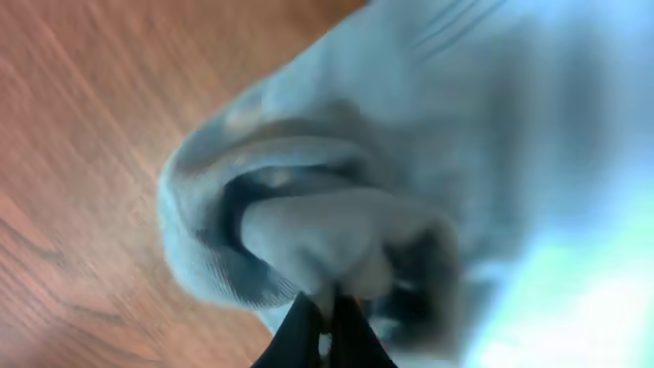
The spot at pixel (213, 334) from the spot at pixel (580, 196), distance (cm)?
15.5 centimetres
At what distance from the camera does the spot at pixel (580, 196) appear (cm)?
10.6 centimetres
Taking depth into account, what's the distance between the spot at pixel (562, 220) and the spot at pixel (65, 337) (cm)?
22.3 centimetres
what is distance of the spot at pixel (65, 337) to the camera
Report lengths in cm.
16.2 centimetres
